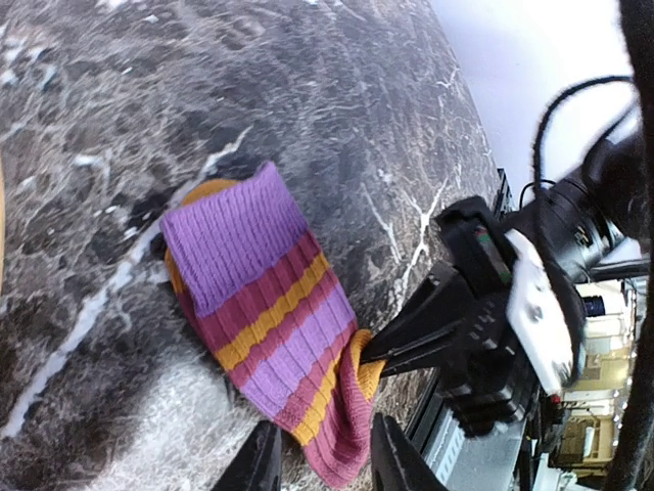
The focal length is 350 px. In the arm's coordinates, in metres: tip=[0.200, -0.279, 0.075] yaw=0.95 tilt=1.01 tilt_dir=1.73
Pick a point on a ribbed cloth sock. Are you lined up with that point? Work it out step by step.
Ribbed cloth sock: at (258, 285)
Going straight down, the gripper lands at: (205, 395)
Offset right in the picture: about 0.020 m
Offset up in the picture: about 0.048 m
Picture right, in the arm's axes = (cos(yaw), sin(yaw)) = (cos(0.95), sin(0.95)) = (0.582, 0.813)
Picture up, in the arm's axes = (-sin(yaw), cos(yaw)) = (-0.813, 0.582)
Move = offset right * picture right + offset up * picture up = 0.020 * (0.582, 0.813) + 0.048 * (-0.813, 0.582) = (-0.027, 0.044) m
Goal = tip + move = (0.200, -0.279) + (-0.027, 0.044) = (0.173, -0.235) m
Length of the move = sqrt((-0.027)^2 + 0.044^2) = 0.052 m
Lined up (within 0.02 m)? 0.052 >= 0.02, so no
